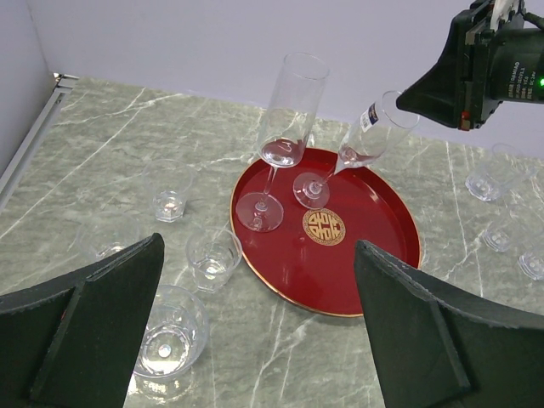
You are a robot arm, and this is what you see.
**To stretch a string straight from the camera to one object, which needs the shorter string, the tall flute @ (290, 110) or the gold emblem @ (324, 226)?**
the tall flute

**Which direction should the tall flute @ (290, 110) be pushed, toward the camera or away from the camera, so it ends up the same distance from the lens as the gold emblem @ (324, 226)?**
away from the camera

